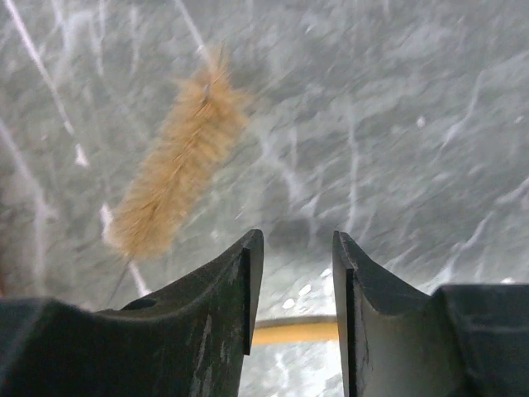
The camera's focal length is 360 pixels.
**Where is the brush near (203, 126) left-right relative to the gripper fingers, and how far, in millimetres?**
40 mm to the left

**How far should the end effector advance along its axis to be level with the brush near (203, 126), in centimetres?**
3.8 cm

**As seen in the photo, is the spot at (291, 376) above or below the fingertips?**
below

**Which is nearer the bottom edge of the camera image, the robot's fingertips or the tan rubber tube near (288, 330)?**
the tan rubber tube near (288, 330)

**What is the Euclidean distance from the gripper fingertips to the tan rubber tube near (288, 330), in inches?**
1.9 in

